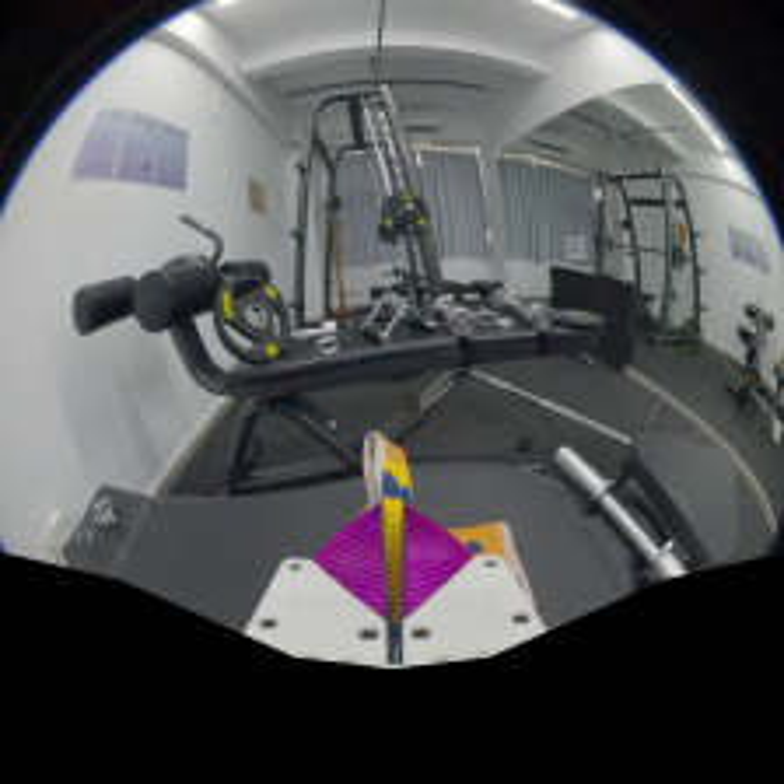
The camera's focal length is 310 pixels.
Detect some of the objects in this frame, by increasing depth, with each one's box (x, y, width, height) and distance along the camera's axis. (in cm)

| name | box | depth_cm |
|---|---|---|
| black weight bench | [172, 322, 426, 175] | 74.4 |
| black weight plate | [214, 276, 76, 88] | 75.3 |
| black weight plate | [553, 308, 53, 24] | 79.7 |
| black weight plate | [382, 192, 48, 46] | 181.8 |
| grey curtain | [336, 154, 70, 112] | 380.9 |
| grey curtain | [416, 150, 74, 109] | 396.4 |
| grey curtain | [500, 158, 95, 108] | 414.5 |

